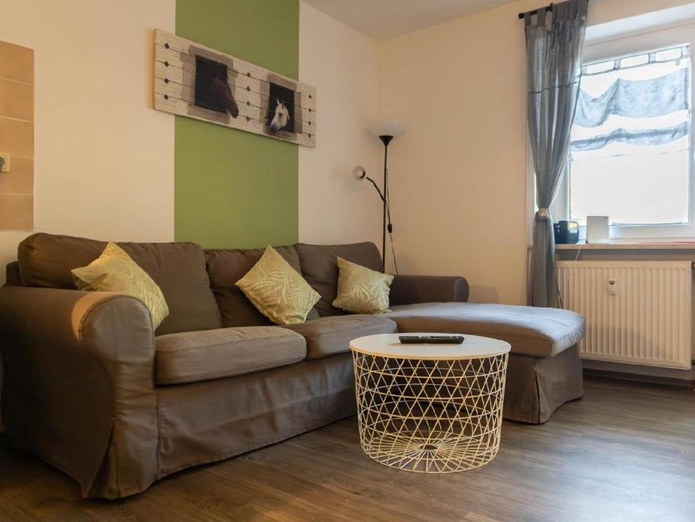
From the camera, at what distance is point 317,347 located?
7.96ft

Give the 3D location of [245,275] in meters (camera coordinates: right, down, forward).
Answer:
(-0.52, 0.07, 2.89)

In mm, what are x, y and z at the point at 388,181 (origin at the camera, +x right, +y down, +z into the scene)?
(334, -657, 4567)

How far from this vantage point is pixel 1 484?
194 centimetres

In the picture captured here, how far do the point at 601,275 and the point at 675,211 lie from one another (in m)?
0.61

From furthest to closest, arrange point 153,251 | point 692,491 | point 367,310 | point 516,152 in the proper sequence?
point 516,152
point 367,310
point 153,251
point 692,491

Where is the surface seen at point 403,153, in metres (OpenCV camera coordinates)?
(0.45, -0.86, 4.47)

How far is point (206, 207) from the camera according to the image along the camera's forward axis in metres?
3.21

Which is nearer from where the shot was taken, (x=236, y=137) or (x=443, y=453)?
(x=443, y=453)

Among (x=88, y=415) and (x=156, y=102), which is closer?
(x=88, y=415)

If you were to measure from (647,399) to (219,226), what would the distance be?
8.47 feet

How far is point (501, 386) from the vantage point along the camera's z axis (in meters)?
2.18

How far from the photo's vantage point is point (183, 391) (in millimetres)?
1964

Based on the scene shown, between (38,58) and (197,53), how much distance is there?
858mm

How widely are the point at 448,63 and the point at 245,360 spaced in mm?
3022

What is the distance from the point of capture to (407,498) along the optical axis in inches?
69.9

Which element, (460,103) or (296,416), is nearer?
(296,416)

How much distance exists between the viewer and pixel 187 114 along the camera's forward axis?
3.09 m

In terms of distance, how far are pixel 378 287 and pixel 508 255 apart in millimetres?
1117

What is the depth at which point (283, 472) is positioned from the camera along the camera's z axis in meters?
2.02

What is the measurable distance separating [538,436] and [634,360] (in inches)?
52.2

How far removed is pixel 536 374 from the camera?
2.54 m

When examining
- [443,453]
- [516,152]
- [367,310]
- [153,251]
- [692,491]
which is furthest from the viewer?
[516,152]
